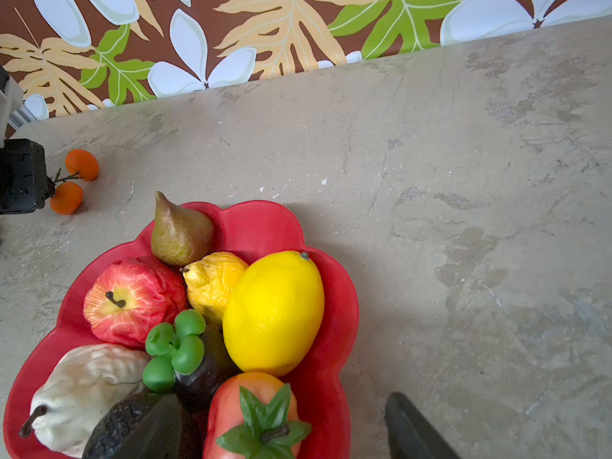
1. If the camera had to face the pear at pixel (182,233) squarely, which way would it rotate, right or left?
left
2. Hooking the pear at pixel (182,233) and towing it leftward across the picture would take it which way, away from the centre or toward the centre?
away from the centre
